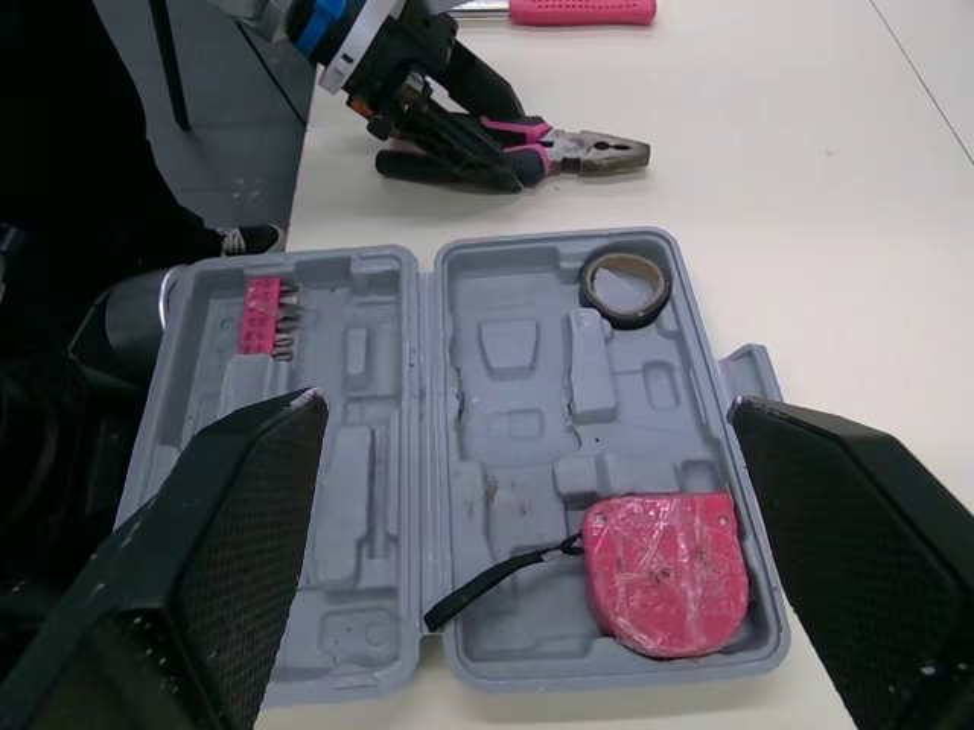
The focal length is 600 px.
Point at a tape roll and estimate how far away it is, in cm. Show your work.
Position in the image: (624, 285)
Edge pixels: (586, 261), (659, 312)
Span in pixels = √((659 - 586)² + (312 - 261)²) = 89 px
True span ≈ 4.4 cm
Depth = focal length · true span / span in pixels = 600 · 4.4 / 89 = 29.7 cm
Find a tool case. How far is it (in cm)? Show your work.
Position in the image: (467, 455)
Edge pixels: (437, 255), (460, 677)
Span in pixels = √((460 - 437)² + (677 - 255)²) = 423 px
True span ≈ 18.2 cm
Depth = focal length · true span / span in pixels = 600 · 18.2 / 423 = 25.8 cm
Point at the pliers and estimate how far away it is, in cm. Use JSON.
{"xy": [536, 151], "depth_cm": 32.8}
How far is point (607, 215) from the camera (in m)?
0.328
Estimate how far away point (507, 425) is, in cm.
26.2
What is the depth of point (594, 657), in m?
0.203
